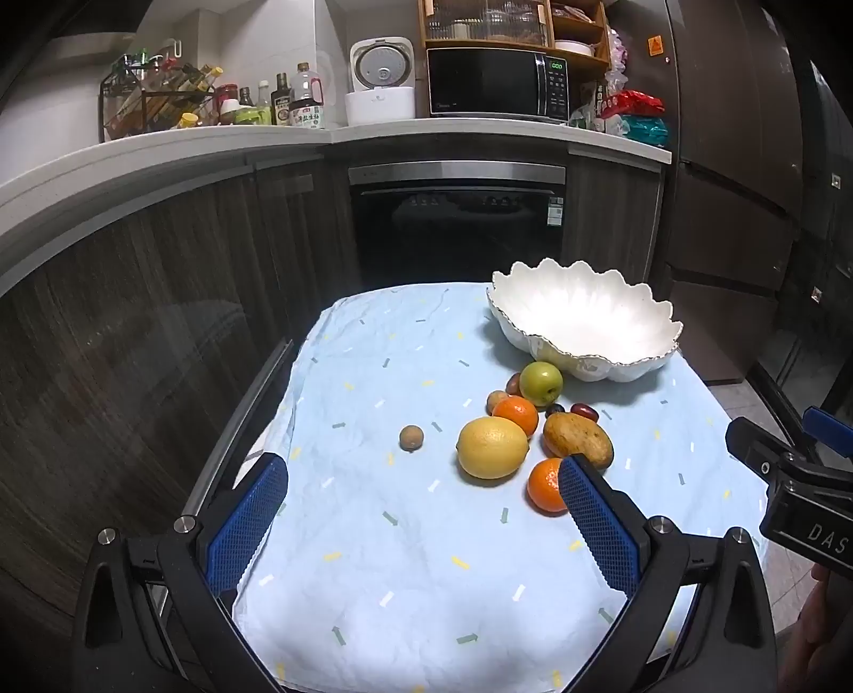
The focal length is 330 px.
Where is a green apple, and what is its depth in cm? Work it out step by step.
Location: (540, 383)
Endpoints: (541, 361), (541, 407)
Apparent size = 407 - 361 = 46 px
True size ~ 4.8 cm
Distance from the camera = focal length * true size / apparent size = 330 * 4.8 / 46 = 34.4 cm
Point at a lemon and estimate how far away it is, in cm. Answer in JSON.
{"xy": [493, 446], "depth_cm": 25.6}
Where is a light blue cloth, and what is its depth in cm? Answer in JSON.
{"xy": [386, 554], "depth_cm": 22.2}
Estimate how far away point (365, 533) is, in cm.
23.7
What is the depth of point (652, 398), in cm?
33.2
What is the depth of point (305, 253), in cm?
65.6
